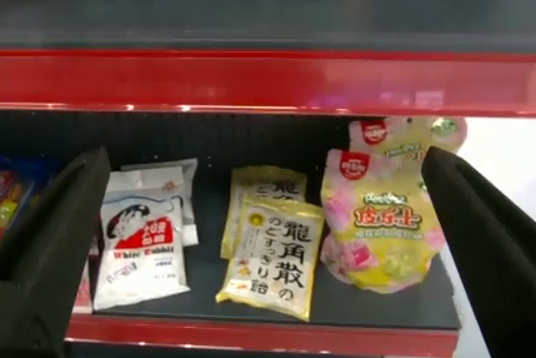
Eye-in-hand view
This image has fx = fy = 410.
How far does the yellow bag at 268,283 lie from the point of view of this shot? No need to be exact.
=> Roughly 59 centimeters from the viewpoint.
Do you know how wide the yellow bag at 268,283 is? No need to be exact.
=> The yellow bag at 268,283: about 12 centimeters.
